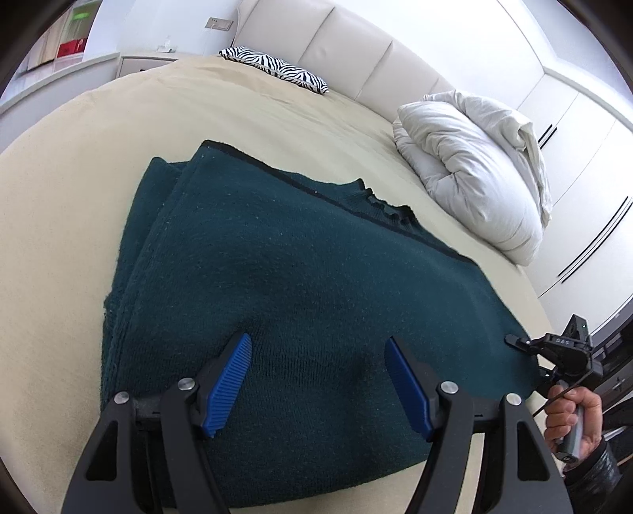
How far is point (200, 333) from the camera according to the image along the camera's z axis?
0.107 meters

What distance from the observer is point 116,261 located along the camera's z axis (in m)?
0.107

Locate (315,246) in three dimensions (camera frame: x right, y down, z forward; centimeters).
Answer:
(0.0, -1.8, 17.1)

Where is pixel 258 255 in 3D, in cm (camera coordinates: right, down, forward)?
(-3.5, -1.0, 14.6)

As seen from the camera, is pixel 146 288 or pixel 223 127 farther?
pixel 223 127

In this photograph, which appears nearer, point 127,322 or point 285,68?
point 127,322

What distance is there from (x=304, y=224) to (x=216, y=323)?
100mm

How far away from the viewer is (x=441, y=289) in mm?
226

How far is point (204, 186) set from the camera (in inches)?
6.42

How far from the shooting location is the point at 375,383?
0.433ft

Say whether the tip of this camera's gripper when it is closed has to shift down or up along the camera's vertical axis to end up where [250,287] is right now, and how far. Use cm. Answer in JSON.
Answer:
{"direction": "up", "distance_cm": 2.6}

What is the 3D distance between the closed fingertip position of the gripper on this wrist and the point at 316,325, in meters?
0.009

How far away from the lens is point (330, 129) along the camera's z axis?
485 millimetres

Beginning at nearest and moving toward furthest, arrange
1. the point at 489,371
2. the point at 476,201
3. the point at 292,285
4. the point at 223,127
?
the point at 292,285 < the point at 489,371 < the point at 223,127 < the point at 476,201

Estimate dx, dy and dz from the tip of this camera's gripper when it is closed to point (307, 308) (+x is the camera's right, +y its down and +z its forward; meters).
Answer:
(-0.004, -0.013, 0.012)

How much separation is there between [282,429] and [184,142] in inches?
10.46

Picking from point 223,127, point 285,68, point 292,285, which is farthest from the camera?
point 285,68

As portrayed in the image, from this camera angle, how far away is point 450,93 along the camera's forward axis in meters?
0.604

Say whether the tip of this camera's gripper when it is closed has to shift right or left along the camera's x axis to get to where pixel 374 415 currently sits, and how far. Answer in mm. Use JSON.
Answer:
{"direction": "right", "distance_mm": 34}

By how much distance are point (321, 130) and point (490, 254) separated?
54.2 centimetres

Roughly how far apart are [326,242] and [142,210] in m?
0.136

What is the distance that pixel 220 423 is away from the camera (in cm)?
6.7

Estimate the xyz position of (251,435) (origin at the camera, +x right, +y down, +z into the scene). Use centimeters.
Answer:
(-2.9, 7.5, 9.0)

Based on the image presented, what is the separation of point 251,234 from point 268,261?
2.2 centimetres

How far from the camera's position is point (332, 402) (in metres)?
0.116

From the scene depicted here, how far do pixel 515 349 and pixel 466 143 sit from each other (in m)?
0.519

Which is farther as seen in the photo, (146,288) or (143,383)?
(146,288)
